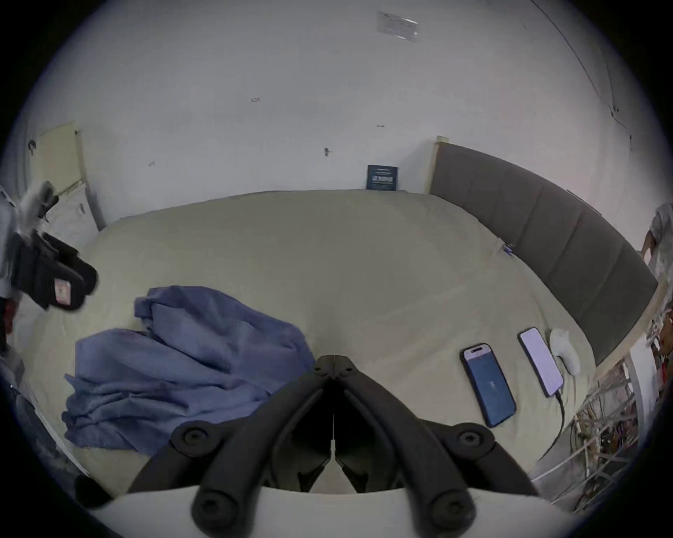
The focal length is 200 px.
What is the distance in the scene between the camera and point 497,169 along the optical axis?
519mm

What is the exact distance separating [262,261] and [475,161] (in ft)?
2.92

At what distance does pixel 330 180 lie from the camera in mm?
971

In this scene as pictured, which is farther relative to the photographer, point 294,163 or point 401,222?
point 294,163

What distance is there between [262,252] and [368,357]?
355 mm

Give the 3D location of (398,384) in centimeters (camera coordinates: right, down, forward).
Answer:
(9.1, 16.9, 25.3)

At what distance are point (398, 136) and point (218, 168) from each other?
93.8 cm

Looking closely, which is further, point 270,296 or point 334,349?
point 270,296

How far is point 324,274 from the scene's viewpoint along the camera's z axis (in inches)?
16.75

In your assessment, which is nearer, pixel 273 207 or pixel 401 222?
pixel 401 222

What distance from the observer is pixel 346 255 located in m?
0.48

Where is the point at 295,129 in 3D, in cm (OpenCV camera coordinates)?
(-19.4, -66.1, 78.0)

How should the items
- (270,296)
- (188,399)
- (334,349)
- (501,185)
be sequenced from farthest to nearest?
(501,185)
(270,296)
(334,349)
(188,399)

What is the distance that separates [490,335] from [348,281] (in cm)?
31.8

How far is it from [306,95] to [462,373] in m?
1.12

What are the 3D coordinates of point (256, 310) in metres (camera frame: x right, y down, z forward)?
(-0.146, 0.074, 0.338)

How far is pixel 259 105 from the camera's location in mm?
667

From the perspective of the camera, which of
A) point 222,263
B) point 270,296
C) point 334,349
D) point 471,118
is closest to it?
point 334,349

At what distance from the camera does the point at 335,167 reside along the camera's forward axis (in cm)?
93.5

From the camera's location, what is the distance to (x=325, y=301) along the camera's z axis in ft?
1.21

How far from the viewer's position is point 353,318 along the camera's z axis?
34.1 centimetres

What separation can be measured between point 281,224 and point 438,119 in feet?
3.40

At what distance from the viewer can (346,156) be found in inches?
35.65
